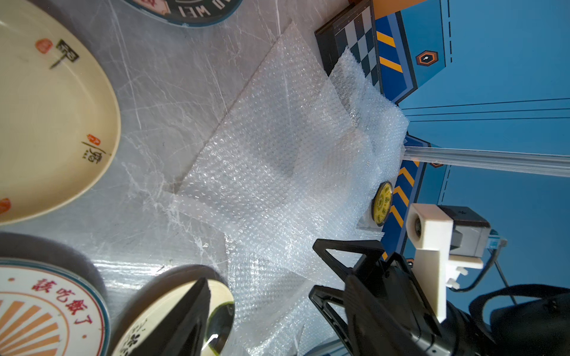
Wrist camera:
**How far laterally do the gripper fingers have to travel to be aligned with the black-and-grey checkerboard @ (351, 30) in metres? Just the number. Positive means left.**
-0.134

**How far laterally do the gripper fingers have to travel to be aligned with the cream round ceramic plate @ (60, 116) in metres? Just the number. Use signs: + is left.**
0.179

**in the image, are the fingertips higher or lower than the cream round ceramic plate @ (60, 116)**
lower

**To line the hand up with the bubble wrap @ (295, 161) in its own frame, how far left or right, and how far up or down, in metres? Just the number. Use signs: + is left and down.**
[-0.032, 0.058]

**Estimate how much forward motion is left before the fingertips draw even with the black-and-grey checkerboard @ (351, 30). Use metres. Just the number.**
0.376

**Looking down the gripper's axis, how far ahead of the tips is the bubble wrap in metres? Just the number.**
0.278

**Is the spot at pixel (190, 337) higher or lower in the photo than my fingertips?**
lower

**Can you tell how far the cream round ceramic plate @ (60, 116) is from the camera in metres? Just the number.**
0.163

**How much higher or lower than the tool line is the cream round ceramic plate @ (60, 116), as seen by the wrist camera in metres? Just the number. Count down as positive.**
-0.054

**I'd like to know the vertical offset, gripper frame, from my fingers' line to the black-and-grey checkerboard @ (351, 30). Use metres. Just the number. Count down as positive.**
-0.145

